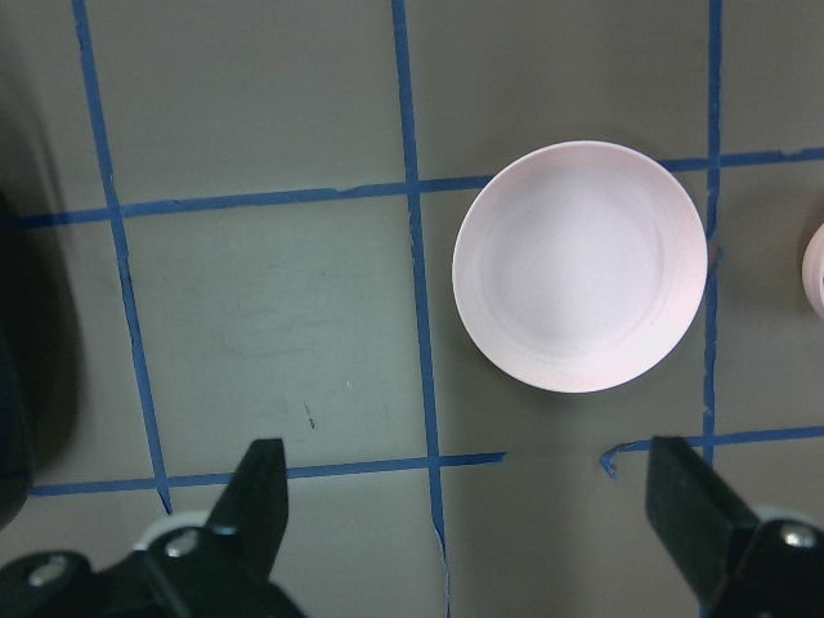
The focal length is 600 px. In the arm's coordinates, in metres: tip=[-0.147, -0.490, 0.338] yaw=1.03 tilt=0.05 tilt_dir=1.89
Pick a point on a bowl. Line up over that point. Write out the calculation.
Bowl: at (580, 260)
Going straight down, the gripper lands at: (433, 283)
Error right in the image ≈ 0.119 m
Error up in the image ≈ 0.018 m
Image right, in the arm's axes = (cos(yaw), sin(yaw)) = (cos(1.03), sin(1.03)) = (0.515, 0.857)
Image up, in the arm's axes = (-sin(yaw), cos(yaw)) = (-0.857, 0.515)
Move = error right × image right + error up × image up = 0.119 × (0.515, 0.857) + 0.018 × (-0.857, 0.515) = (0.046, 0.111) m
Target = tip + move = (-0.147, -0.490) + (0.046, 0.111) = (-0.101, -0.379) m
Distance to move = √(0.046² + 0.111²) = 0.120 m
Lined up before the move (within 0.02 m)? 0.120 ≥ 0.02, so no
